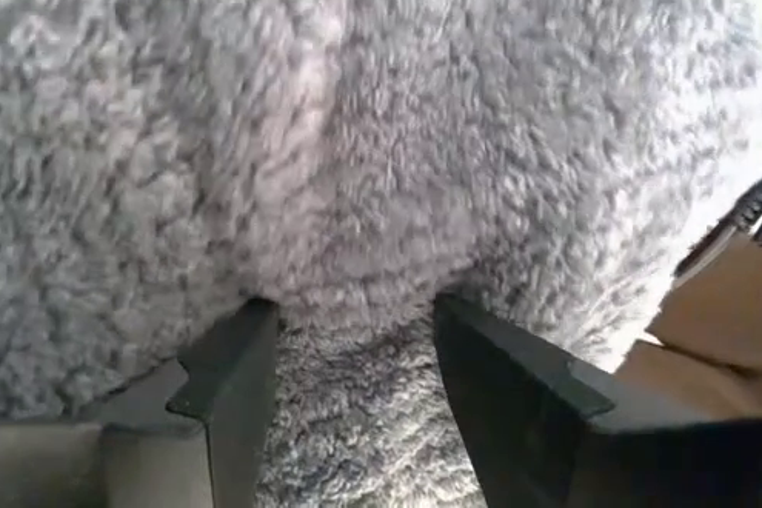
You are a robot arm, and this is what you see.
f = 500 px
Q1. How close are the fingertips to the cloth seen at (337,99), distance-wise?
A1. That's about 48 millimeters.

